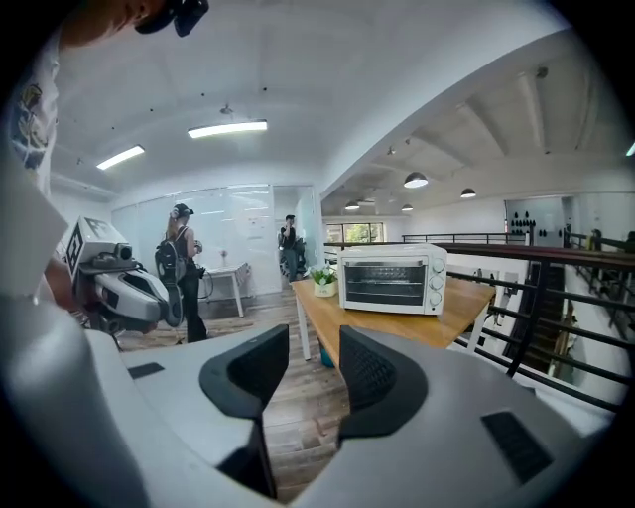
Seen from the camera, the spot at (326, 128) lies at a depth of 258 cm.
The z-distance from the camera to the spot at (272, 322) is 212 cm.
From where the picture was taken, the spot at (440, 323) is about 45 cm away.
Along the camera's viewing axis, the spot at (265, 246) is 330 cm out.
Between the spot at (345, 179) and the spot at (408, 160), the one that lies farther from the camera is the spot at (408, 160).
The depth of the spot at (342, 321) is 59 cm.
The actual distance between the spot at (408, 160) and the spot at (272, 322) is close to 578 cm.
